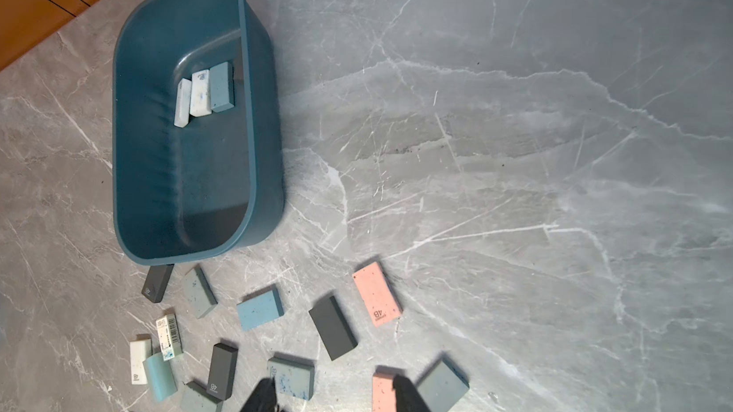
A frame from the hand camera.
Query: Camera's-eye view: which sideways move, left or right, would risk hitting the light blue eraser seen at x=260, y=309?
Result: left
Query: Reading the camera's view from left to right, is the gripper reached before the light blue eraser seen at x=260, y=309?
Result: no
